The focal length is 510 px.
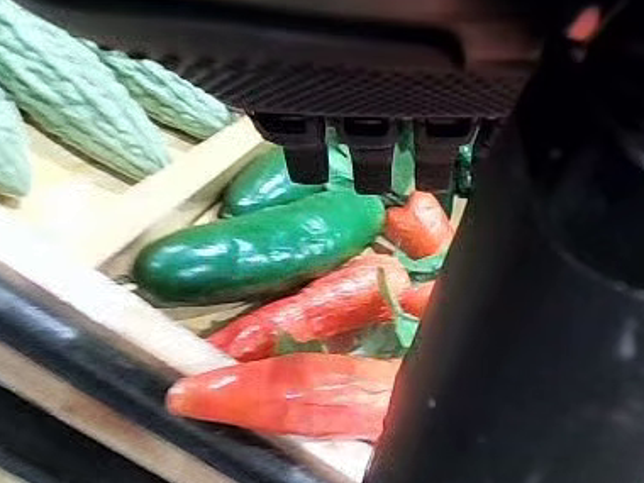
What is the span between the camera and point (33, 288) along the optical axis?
0.587 feet

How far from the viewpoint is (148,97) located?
314mm

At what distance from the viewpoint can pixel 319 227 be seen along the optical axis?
0.284 metres

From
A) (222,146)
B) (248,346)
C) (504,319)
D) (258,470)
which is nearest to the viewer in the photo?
(504,319)

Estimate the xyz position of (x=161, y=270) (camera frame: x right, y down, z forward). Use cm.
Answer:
(-6.3, 1.2, 22.4)

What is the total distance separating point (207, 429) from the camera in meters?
0.179

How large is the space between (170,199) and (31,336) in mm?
78

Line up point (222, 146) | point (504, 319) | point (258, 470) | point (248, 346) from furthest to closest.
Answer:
point (222, 146) → point (248, 346) → point (258, 470) → point (504, 319)

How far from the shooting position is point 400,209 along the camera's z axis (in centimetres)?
33.5

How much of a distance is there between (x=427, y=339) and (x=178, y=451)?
0.137 m

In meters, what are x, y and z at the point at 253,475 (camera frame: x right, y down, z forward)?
(-0.022, 0.079, 0.181)

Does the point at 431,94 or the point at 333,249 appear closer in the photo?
the point at 431,94

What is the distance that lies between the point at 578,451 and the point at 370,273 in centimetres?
21.9

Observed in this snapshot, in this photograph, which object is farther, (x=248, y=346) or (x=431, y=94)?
(x=248, y=346)

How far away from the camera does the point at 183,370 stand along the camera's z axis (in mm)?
183

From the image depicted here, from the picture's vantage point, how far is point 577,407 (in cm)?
5.6

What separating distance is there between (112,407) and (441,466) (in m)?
0.145

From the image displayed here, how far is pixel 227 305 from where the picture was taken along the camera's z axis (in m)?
0.247

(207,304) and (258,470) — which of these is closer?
(258,470)

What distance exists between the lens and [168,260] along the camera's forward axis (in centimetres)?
22.6

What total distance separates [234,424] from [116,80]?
0.720ft

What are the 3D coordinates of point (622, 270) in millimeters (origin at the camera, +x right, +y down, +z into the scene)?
(30, 3, 48)
